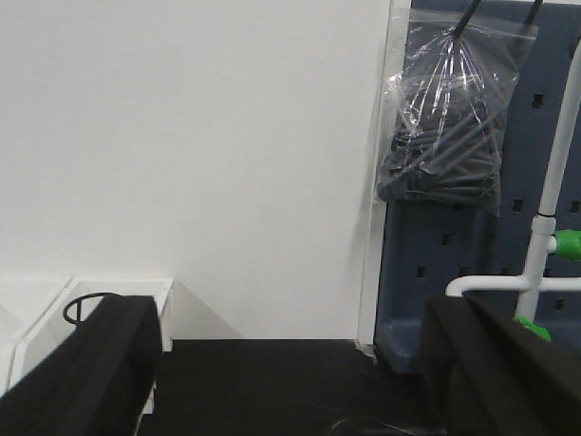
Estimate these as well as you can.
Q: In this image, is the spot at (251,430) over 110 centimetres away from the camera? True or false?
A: False
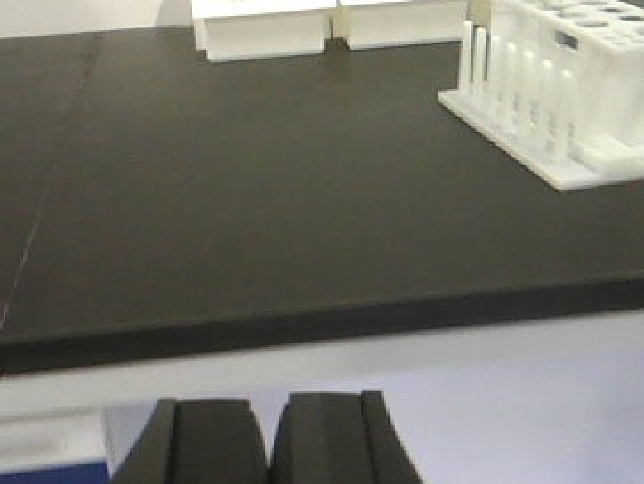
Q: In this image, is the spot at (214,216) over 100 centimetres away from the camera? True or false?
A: False
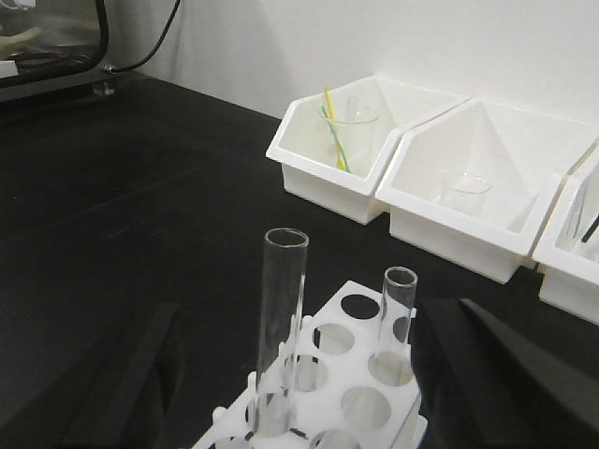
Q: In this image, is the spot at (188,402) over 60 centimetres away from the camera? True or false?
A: False
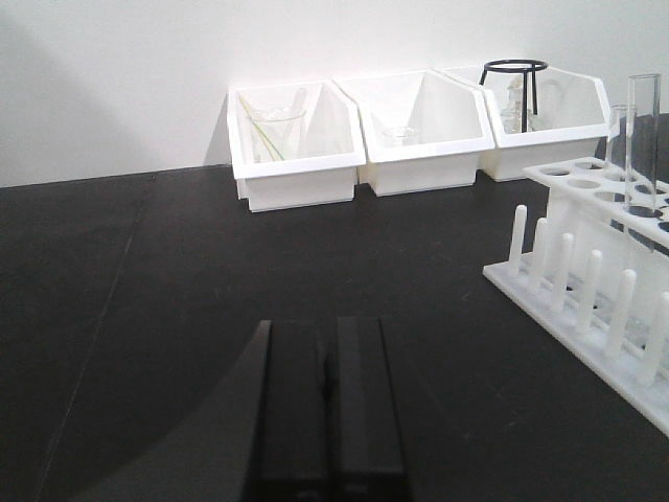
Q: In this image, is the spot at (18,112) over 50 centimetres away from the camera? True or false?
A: True
